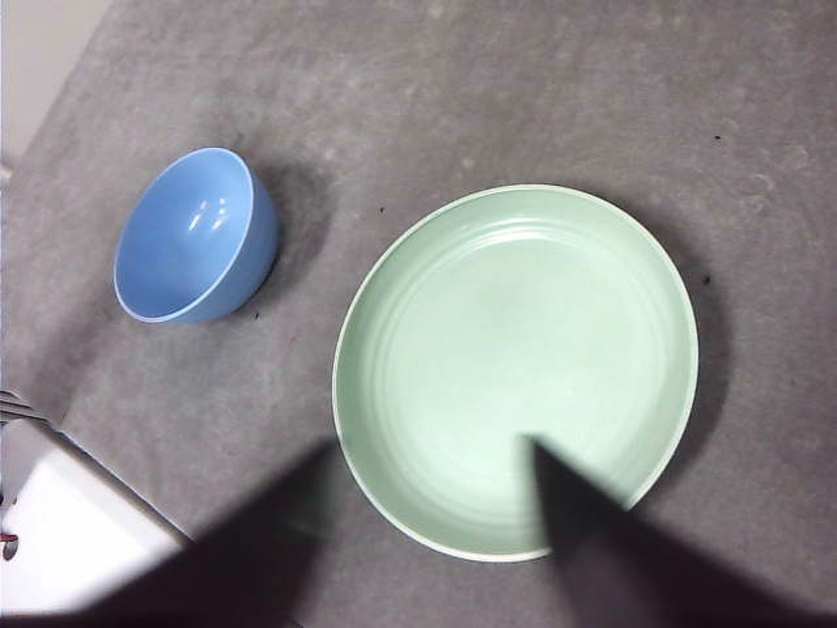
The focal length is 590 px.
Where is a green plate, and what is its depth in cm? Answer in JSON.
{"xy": [527, 313], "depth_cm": 33.2}
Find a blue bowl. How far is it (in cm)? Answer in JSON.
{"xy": [196, 251], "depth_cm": 48.1}
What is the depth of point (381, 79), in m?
0.46
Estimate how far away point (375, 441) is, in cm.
33.7
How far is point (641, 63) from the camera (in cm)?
35.8
